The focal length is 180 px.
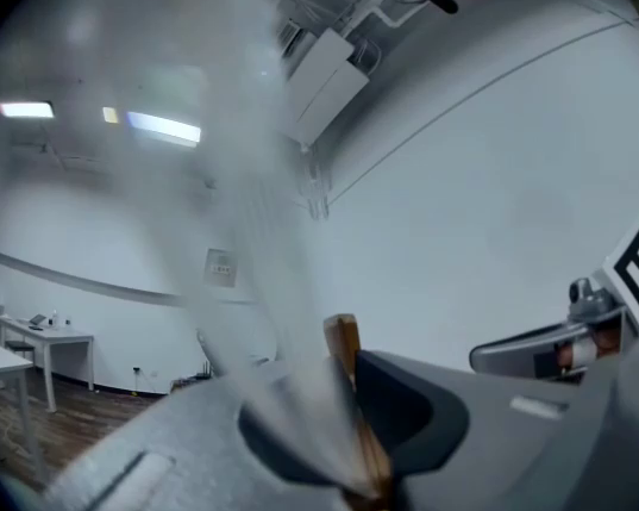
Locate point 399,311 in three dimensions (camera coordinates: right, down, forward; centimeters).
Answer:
(37.2, 26.4, 76.9)

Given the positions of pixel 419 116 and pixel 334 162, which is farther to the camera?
pixel 334 162

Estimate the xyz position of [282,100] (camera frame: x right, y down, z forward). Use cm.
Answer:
(-33.4, -127.6, 123.4)

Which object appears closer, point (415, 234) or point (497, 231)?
point (497, 231)

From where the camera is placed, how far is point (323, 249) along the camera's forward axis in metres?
1.469

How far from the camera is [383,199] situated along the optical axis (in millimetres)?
996

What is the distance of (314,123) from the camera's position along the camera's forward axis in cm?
143.7

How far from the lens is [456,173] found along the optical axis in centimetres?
63.3

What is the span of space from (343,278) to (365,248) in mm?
261

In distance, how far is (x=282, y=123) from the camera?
1.423 m

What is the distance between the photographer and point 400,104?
3.282 feet

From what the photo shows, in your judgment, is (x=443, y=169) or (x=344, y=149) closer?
(x=443, y=169)

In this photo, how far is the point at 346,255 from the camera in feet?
3.913

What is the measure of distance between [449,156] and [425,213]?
313 millimetres

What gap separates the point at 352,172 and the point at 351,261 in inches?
28.04

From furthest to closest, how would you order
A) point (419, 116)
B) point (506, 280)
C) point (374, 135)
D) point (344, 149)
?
1. point (344, 149)
2. point (374, 135)
3. point (419, 116)
4. point (506, 280)

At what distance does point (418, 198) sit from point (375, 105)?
1.109m

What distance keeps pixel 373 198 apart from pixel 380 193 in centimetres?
5.9

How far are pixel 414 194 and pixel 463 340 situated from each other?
27.69 inches

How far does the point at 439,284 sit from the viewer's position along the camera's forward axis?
0.630 metres

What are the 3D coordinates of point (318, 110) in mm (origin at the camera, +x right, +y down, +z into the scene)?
(-39, -1247, 1320)

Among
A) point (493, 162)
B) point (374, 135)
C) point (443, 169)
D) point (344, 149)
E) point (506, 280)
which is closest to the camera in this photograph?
point (506, 280)

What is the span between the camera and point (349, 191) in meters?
1.306
